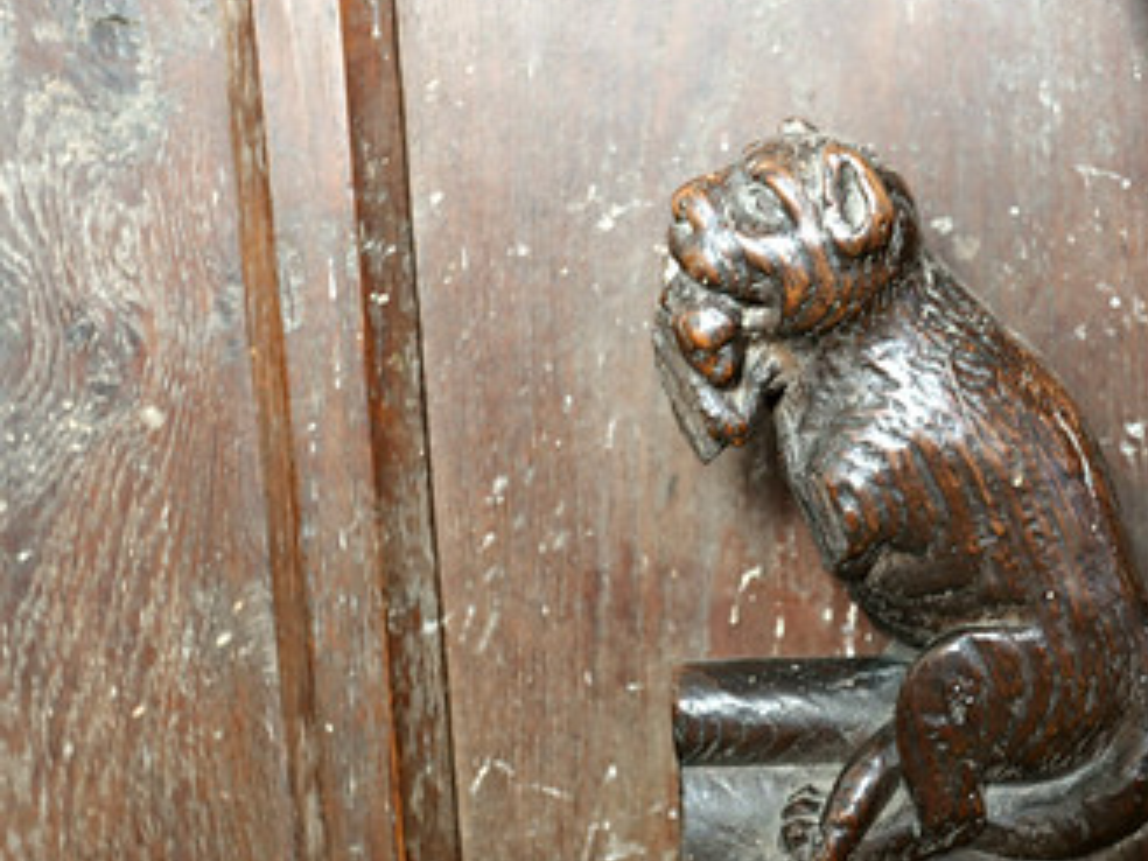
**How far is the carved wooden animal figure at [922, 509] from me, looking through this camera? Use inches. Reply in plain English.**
The camera is separated from the carved wooden animal figure at [922, 509] by 21.3 in.

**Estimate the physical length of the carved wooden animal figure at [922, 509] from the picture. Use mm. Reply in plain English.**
End to end, the carved wooden animal figure at [922, 509] spans about 154 mm.

